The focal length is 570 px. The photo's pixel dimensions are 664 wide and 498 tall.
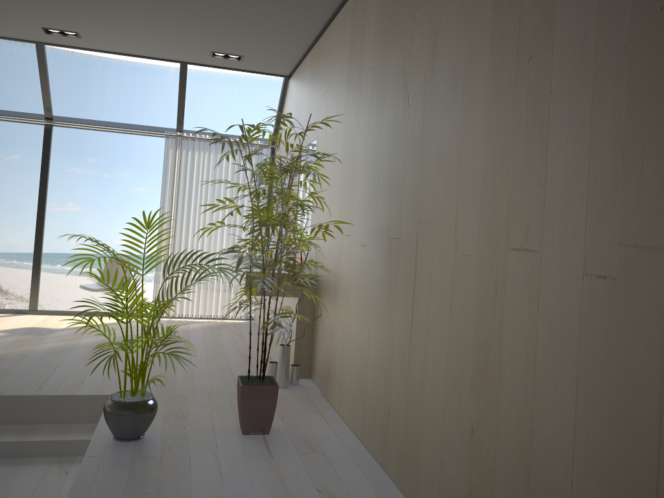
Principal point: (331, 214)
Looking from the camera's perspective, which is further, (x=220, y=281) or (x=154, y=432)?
(x=220, y=281)

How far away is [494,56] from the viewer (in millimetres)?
1989

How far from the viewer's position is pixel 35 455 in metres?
3.19

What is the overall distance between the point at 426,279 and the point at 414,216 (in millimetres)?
316

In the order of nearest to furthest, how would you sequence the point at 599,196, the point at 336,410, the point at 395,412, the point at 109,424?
the point at 599,196
the point at 395,412
the point at 109,424
the point at 336,410

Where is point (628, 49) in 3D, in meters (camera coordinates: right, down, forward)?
(0.71, -0.40, 1.38)

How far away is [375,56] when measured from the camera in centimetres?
330

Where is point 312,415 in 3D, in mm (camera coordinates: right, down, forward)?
(-118, 1198, 3426)

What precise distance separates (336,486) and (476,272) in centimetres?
120

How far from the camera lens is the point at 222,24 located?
476cm

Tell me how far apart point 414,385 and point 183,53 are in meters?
4.36

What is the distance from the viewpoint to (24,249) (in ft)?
49.6

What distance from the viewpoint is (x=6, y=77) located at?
48.6 feet

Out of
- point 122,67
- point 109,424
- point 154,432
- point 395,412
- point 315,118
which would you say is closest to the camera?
point 395,412

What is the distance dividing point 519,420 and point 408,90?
162cm

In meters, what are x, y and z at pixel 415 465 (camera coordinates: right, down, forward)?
(0.35, 1.03, 2.36)

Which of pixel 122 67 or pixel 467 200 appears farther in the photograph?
pixel 122 67

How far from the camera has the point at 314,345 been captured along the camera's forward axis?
13.9 feet

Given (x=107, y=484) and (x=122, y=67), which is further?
(x=122, y=67)

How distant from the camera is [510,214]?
182cm

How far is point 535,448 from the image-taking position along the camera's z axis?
5.27 feet

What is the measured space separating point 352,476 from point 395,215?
4.00 ft

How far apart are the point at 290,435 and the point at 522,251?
1879 millimetres
